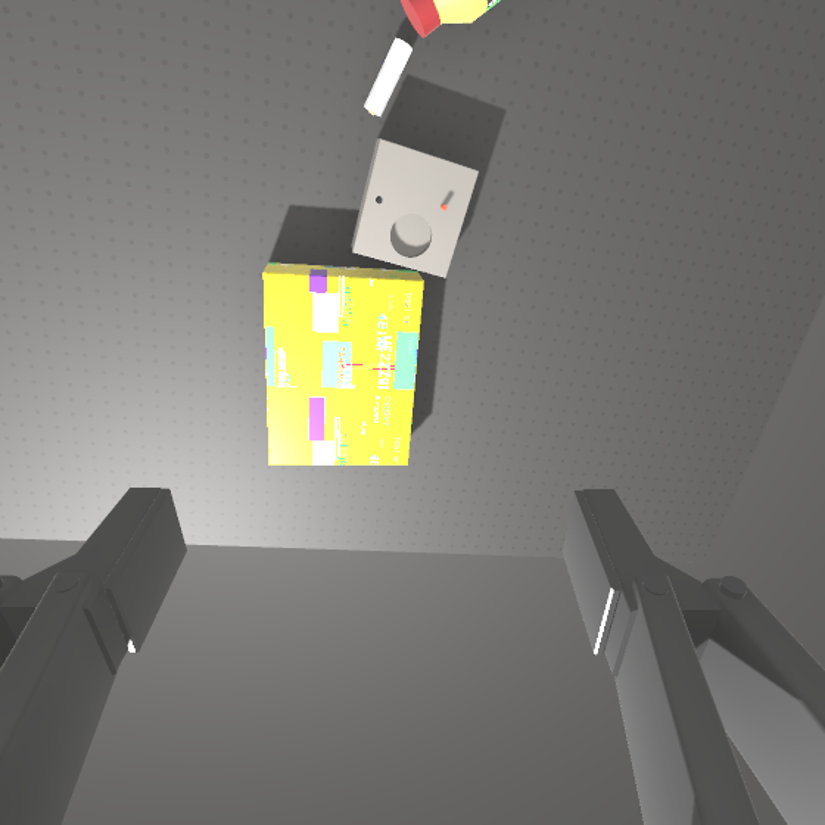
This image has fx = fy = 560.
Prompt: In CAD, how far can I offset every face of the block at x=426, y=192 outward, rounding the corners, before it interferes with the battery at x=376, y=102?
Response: about 15 millimeters

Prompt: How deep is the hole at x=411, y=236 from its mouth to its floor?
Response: about 7 millimeters

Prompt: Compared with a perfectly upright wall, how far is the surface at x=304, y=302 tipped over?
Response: about 90°

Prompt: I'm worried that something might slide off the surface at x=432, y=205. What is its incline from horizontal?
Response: about 1°

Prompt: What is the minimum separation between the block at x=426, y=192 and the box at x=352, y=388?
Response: about 6 millimeters

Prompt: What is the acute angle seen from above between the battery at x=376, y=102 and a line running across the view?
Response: about 61°

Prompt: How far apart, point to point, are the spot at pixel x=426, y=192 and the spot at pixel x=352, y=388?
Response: about 166 millimeters

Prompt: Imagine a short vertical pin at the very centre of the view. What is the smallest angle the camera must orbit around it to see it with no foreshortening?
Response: about 64°

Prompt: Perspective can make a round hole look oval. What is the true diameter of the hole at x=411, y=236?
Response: about 33 millimeters

